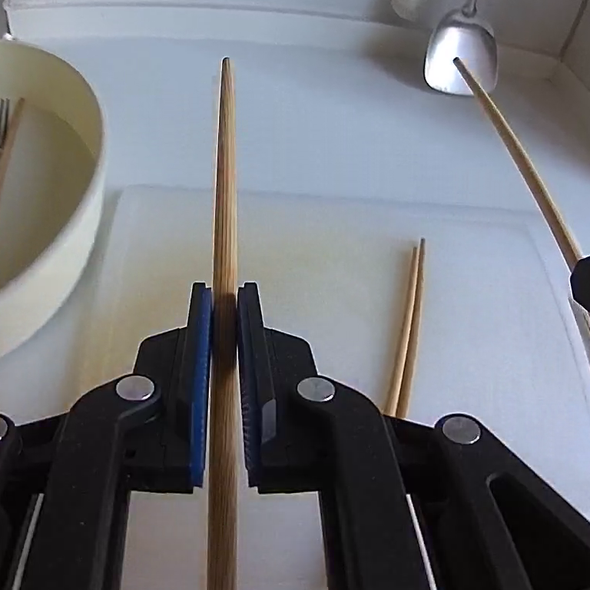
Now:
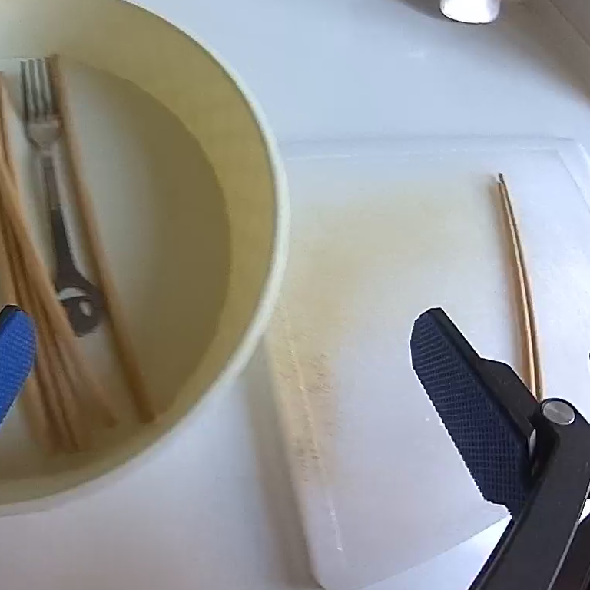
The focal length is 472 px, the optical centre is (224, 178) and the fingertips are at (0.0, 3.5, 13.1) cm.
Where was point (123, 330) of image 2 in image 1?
out of view
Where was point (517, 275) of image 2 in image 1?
[402, 340]
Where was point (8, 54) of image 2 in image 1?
out of view
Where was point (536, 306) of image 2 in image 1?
[417, 377]
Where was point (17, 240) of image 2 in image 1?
out of view
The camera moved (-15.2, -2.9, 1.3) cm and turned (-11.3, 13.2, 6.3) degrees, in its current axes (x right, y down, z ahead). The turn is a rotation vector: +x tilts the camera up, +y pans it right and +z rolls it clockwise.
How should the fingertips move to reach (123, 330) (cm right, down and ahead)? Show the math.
Match in image 1: out of view, so can't triangulate
Estimated depth ≈ 20.8 cm
Right of the camera ≈ -4.7 cm
Down from the camera ≈ 7.1 cm
From the fingertips = (right, down, depth) − fingertips = (-4.7, 7.1, 20.8) − (0.0, 3.5, 13.1) = (-4.7, 3.6, 7.7) cm
If I closed now, would that point be between the fingertips? no
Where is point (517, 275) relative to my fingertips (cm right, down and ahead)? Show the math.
Match in image 1: (402, 340)
Lens distortion: too large to triangulate
Estimated depth ≈ 27.9 cm
Right of the camera ≈ 20.5 cm
Down from the camera ≈ 6.8 cm
From the fingertips = (right, down, depth) − fingertips = (20.5, 6.8, 27.9) − (0.0, 3.5, 13.1) = (20.5, 3.3, 14.8) cm
If I closed now, would that point be between the fingertips? no
